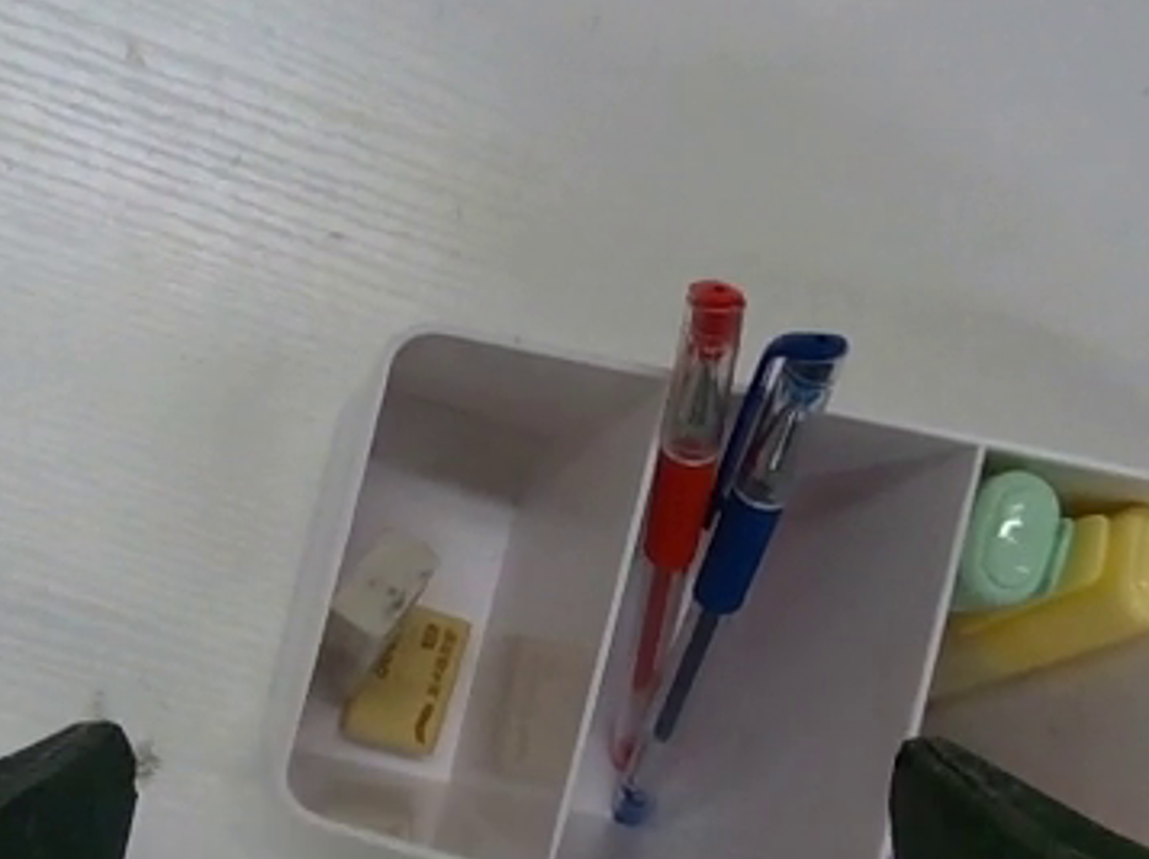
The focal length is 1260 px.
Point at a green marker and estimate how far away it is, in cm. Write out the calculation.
Location: (1012, 535)
Endpoints: (999, 610), (1034, 473)
Apparent span = sqrt((1034 - 999)^2 + (610 - 473)^2) = 141 px
Real span: about 2.4 cm
Distance from the camera = focal length * real span / apparent span = 1260 * 2.4 / 141 = 21.4 cm
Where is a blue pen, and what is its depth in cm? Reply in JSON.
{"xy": [735, 545], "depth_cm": 23.1}
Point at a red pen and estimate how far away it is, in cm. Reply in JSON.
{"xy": [674, 516], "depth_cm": 22.8}
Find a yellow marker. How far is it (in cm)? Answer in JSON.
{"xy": [1095, 593], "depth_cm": 22.0}
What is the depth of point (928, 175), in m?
0.33
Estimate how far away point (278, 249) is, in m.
0.29
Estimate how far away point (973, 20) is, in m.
0.34
